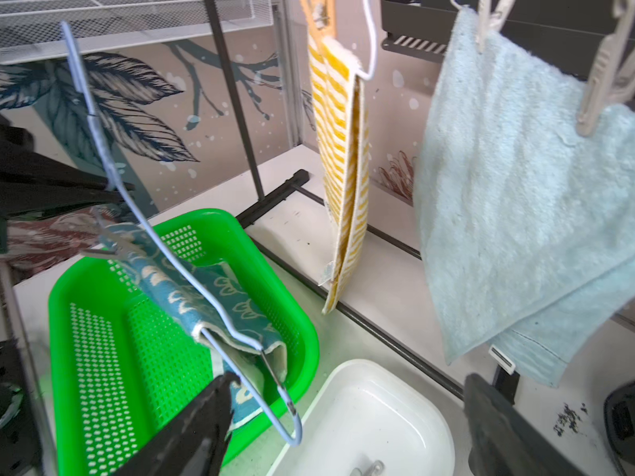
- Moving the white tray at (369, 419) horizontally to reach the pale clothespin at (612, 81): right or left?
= right
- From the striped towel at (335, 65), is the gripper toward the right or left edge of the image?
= right
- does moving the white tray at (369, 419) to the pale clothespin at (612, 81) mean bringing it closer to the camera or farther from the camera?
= closer
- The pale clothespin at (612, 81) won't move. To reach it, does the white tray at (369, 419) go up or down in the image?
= up
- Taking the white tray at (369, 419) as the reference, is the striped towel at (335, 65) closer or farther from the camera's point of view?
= closer
